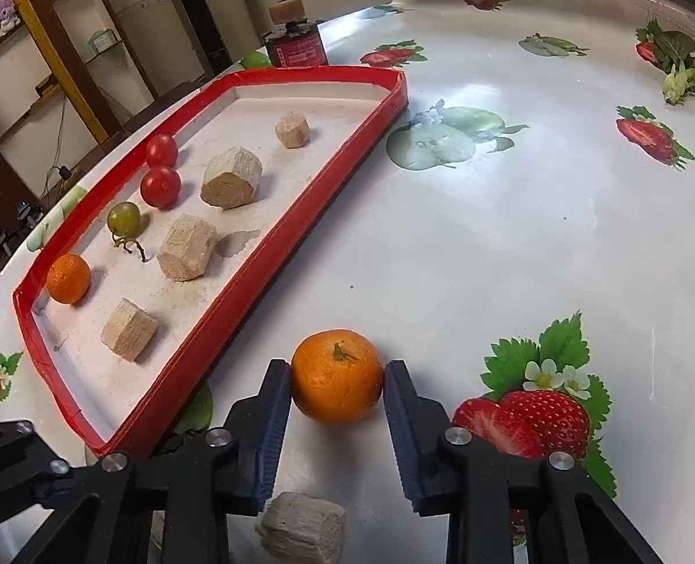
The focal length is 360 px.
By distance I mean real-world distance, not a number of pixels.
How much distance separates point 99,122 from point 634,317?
223.6 centimetres

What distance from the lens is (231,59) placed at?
1.565 metres

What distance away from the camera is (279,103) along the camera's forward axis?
0.970ft

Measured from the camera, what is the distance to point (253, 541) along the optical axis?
10.8 cm

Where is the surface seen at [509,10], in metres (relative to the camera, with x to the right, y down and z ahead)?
(0.239, -0.389, 0.358)

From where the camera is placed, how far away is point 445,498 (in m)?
0.067

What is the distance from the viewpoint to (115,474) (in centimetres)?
5.9

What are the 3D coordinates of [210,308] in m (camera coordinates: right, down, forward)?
(-0.057, 0.011, 0.139)

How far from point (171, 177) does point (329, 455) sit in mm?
211

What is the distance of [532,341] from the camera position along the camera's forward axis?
0.132 m

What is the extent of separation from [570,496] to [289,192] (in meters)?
0.207

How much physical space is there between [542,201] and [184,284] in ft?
0.680

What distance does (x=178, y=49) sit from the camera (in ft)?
5.192

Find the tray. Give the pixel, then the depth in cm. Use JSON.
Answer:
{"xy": [264, 275], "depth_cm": 16.1}

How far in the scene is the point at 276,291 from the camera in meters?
0.173

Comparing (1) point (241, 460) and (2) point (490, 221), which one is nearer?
(1) point (241, 460)

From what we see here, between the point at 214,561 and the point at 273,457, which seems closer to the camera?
the point at 214,561

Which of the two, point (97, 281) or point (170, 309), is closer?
point (170, 309)
